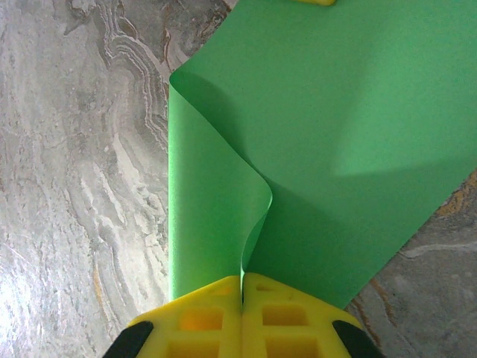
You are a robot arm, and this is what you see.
<question>Would lining up on the sheet at x=335, y=112 mean heading right? (yes/no)</question>
<answer>Yes</answer>
<question>What is the vertical displacement of the sheet at x=335, y=112 from the gripper axis in the gripper's own frame, in m?</question>
<answer>Up 0.052 metres</answer>
<question>What forward advance puts the fingertips level with the sheet at x=335, y=112, in m?</question>
<answer>Approximately 0.023 metres</answer>
